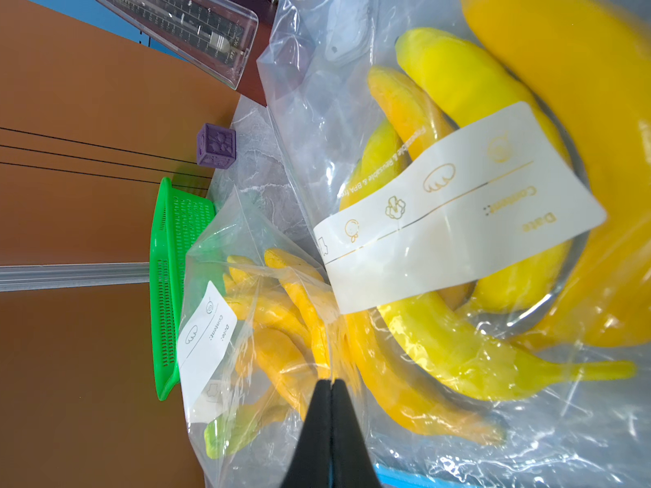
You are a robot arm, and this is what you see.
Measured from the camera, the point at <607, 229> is 99 mm away.
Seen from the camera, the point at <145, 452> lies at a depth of 644 mm.
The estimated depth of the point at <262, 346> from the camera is 227 mm.
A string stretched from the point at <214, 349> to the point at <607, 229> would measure 256 mm.
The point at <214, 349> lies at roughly 235 mm from the camera.
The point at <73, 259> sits 733 mm from the camera.
